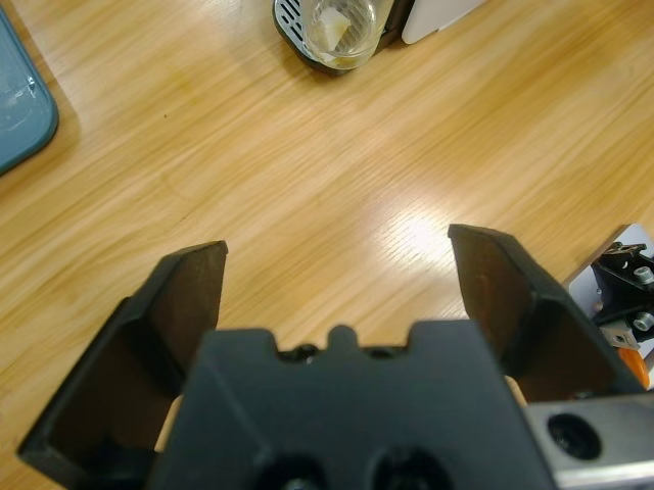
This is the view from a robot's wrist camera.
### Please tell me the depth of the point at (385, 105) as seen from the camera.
about 283 mm

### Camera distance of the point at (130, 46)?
about 259 mm

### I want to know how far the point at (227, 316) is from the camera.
about 257 mm

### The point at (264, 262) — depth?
about 263 mm

